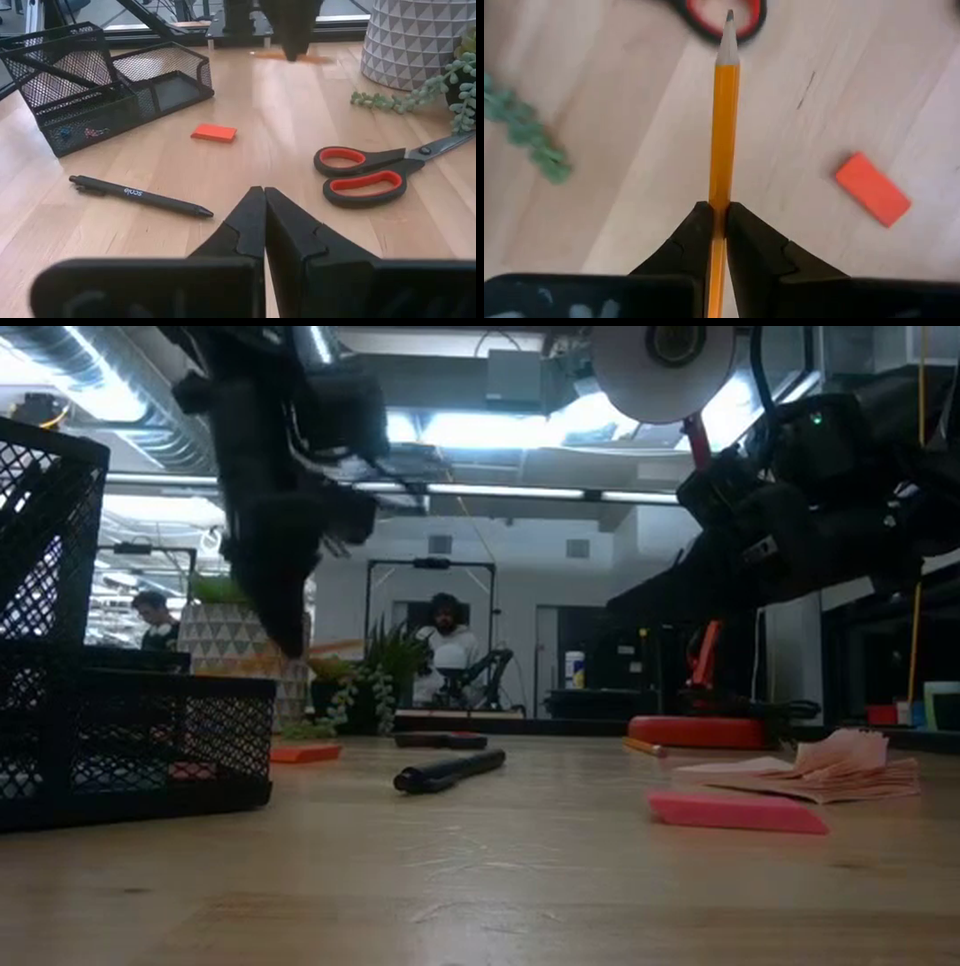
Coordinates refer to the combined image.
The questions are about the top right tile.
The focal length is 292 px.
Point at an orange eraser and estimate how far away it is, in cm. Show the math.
Position in the image: (872, 187)
Edges: (843, 161), (900, 217)
Size in the image = √((900 − 843)² + (217 − 161)²) = 80 px
Actual size ≈ 4.8 cm
Depth = focal length × actual size / size in the image = 292 × 4.8 / 80 = 17.5 cm
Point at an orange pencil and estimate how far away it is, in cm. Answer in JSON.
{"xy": [724, 126], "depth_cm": 8.7}
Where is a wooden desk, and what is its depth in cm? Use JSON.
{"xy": [617, 135], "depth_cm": 17.2}
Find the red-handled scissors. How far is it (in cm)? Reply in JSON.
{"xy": [717, 16], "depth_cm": 16.5}
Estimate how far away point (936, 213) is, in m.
0.176
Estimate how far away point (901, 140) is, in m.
0.172
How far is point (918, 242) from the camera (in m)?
0.178
